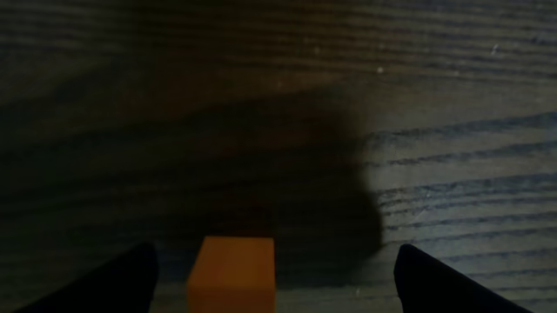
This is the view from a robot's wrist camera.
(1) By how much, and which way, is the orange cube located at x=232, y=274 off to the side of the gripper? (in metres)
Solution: Left by 0.011 meters.
